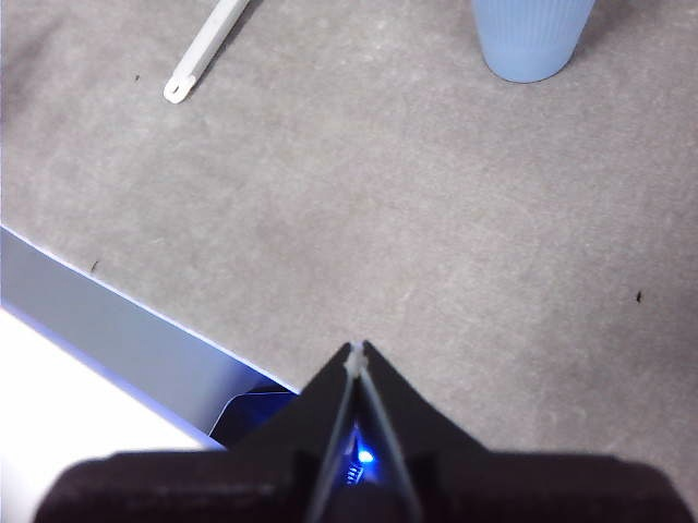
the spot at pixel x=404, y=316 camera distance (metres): 0.29
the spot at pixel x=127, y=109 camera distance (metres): 0.39
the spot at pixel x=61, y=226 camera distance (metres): 0.38
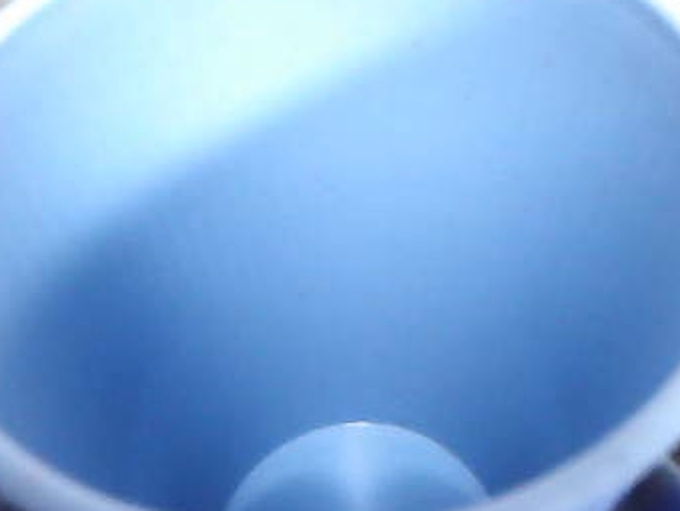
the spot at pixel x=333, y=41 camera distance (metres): 0.12
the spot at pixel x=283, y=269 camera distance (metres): 0.14
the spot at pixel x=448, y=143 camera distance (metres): 0.12
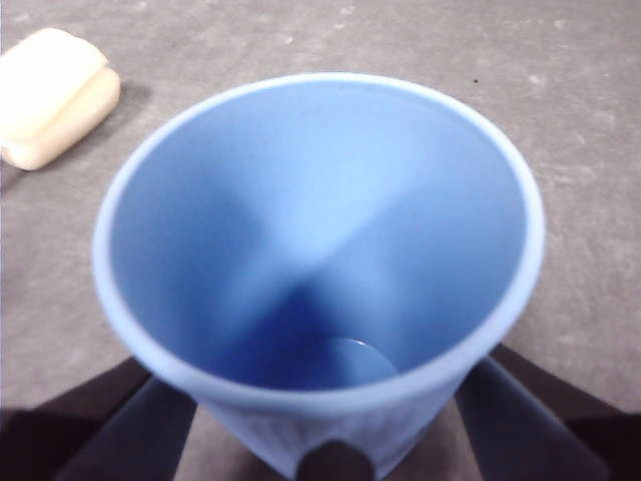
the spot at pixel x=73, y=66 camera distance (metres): 0.26
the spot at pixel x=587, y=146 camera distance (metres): 0.25
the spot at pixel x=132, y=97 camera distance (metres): 0.31
